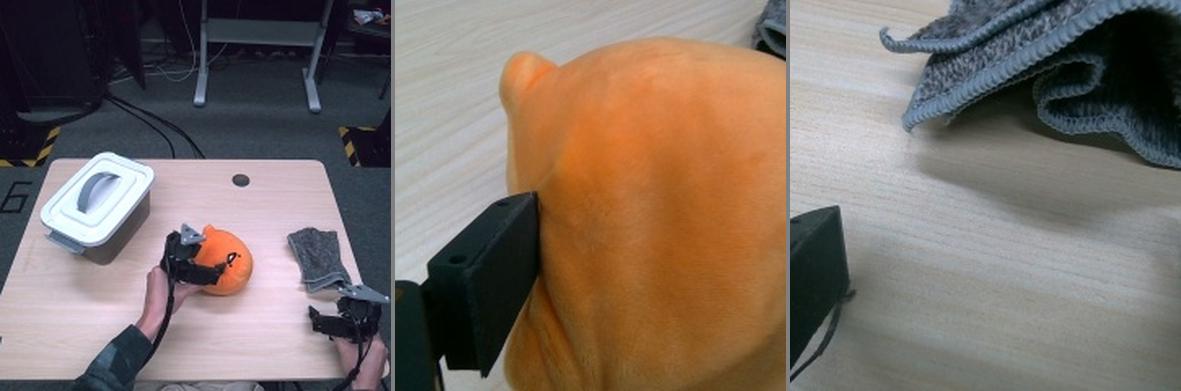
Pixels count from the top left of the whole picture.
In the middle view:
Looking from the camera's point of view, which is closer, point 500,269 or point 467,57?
point 500,269

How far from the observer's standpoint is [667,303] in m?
0.091

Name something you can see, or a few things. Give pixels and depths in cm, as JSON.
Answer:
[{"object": "toy", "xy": [680, 220], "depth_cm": 8.1}]

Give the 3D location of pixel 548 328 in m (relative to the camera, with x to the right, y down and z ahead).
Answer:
(-0.010, 0.034, 0.091)

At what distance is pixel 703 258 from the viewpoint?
0.078 meters

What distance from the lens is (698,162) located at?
0.281ft

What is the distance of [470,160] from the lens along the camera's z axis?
0.688 feet

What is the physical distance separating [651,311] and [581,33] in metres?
0.243

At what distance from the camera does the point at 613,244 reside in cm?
8.5

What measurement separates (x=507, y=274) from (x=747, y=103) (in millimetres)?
76

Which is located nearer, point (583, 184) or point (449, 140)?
point (583, 184)

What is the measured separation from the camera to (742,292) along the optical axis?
3.20 inches

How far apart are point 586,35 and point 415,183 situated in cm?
16.5

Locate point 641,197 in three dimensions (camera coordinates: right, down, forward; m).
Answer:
(0.012, 0.001, 0.083)

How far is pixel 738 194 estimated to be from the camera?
7.8cm

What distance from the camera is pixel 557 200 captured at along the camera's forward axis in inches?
3.62

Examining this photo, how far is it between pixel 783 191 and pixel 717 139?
0.90 inches

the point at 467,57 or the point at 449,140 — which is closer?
the point at 449,140
